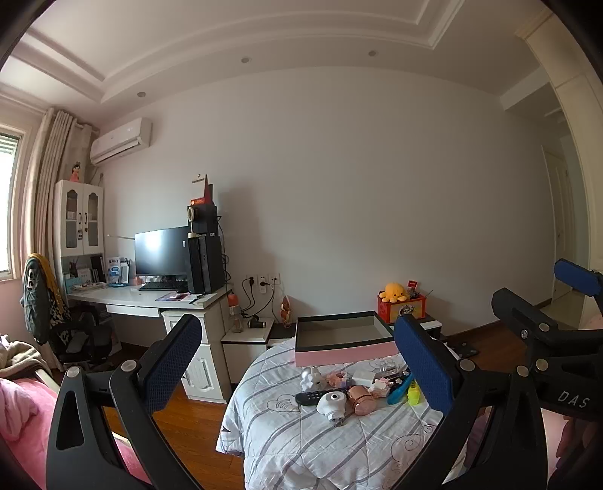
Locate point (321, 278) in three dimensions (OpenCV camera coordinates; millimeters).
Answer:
(189, 222, 1657)

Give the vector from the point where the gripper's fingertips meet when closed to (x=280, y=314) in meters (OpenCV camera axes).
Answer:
(-0.112, 0.454, 1.534)

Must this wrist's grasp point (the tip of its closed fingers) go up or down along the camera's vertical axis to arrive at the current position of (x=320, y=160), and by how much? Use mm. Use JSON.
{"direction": "up", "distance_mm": 691}

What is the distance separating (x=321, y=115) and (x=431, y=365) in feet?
6.32

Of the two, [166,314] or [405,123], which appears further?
[405,123]

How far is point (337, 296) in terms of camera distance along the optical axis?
1.65m

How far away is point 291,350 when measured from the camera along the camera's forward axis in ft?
2.09

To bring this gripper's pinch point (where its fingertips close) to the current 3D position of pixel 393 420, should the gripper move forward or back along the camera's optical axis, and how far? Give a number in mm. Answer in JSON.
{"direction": "forward", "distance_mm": 166}

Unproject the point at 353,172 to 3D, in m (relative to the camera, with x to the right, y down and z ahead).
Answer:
(0.435, -0.566, 1.635)

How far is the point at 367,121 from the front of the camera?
1.62 meters

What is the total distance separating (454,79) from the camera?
4.840 feet

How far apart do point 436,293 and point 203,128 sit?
239.2 centimetres

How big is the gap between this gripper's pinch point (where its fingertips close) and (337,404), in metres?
0.32

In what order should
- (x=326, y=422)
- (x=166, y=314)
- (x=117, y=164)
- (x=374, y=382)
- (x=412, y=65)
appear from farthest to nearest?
(x=117, y=164)
(x=412, y=65)
(x=166, y=314)
(x=374, y=382)
(x=326, y=422)

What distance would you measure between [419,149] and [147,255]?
2357mm

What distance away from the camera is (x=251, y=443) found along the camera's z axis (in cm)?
30.7

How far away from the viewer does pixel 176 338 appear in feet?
0.28

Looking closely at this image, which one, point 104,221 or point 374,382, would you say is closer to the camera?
point 374,382

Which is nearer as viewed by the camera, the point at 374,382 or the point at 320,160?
the point at 374,382

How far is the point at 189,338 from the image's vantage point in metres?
0.09

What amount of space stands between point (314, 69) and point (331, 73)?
0.16 meters

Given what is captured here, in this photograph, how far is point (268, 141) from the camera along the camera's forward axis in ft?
5.46

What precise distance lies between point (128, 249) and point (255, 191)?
4.339 feet

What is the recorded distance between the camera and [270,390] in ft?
1.44

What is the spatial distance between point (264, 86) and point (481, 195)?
216.4 centimetres

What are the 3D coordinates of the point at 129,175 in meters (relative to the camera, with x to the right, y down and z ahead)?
(-1.602, -0.700, 1.737)

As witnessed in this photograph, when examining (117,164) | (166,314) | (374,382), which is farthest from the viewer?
(117,164)
